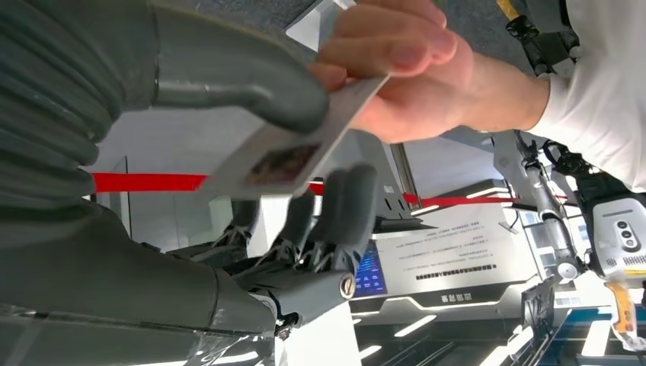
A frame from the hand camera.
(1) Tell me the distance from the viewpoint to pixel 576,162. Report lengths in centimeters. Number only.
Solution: 155.6
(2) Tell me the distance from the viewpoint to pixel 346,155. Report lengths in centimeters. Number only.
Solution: 130.0
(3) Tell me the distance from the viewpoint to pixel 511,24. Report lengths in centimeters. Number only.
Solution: 167.0
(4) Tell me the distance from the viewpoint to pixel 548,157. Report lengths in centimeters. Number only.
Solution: 171.3
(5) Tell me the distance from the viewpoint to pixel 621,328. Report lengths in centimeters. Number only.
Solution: 143.7
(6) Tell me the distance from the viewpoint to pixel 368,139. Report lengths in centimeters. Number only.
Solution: 133.8
